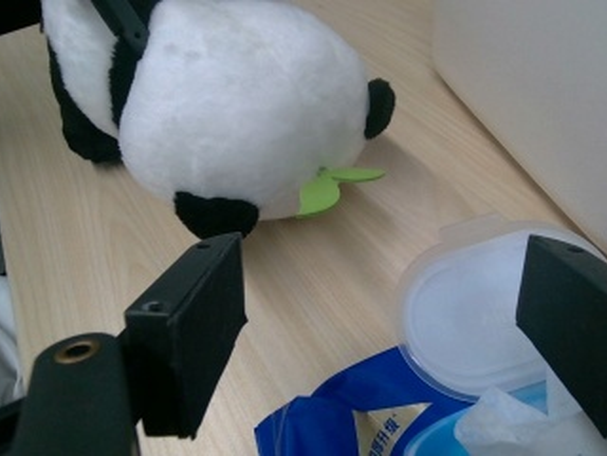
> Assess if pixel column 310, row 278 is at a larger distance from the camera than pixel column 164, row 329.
Yes.
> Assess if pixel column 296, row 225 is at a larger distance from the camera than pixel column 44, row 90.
No.
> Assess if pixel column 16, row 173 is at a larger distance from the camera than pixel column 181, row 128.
Yes.
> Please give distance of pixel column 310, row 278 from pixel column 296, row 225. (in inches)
1.6
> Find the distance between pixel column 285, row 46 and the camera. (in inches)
6.9
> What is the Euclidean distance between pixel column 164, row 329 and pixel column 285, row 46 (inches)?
5.6
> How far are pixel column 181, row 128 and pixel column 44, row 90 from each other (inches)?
13.3
